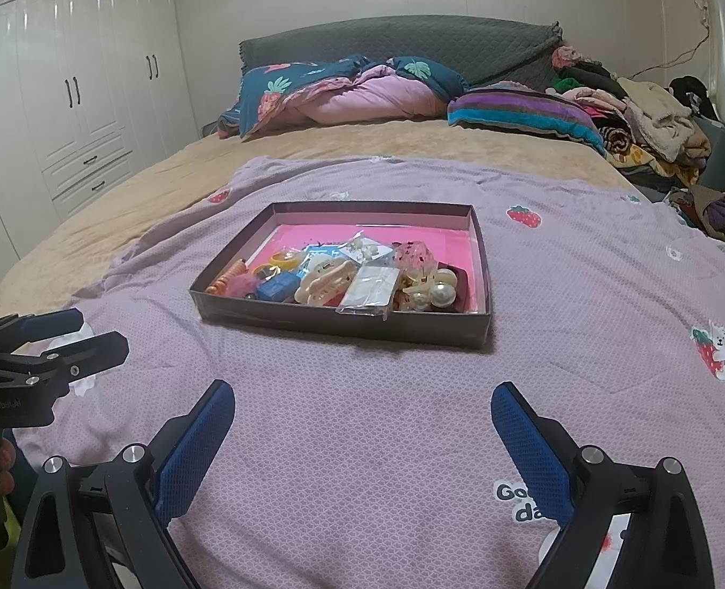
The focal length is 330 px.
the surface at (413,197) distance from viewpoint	52.7 cm.
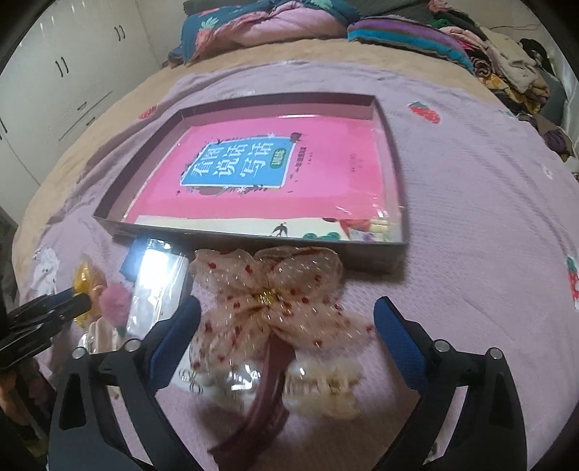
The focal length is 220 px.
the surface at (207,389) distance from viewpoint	10.8 cm.
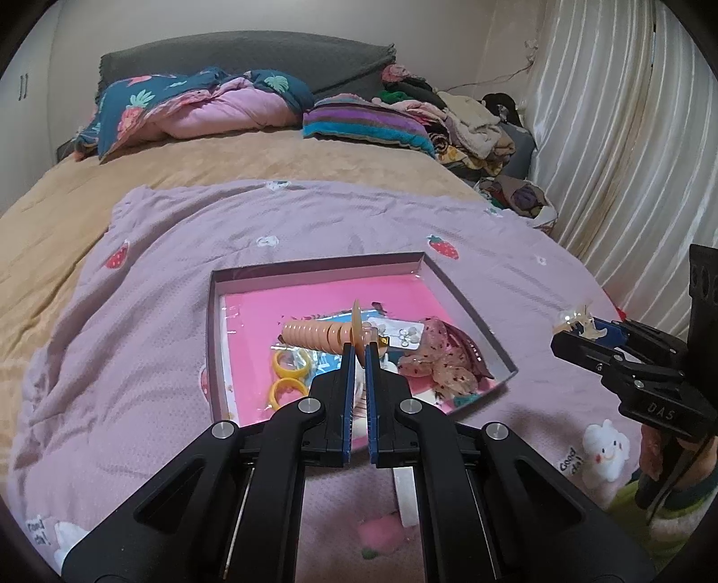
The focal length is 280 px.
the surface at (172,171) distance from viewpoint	60.2 cm.
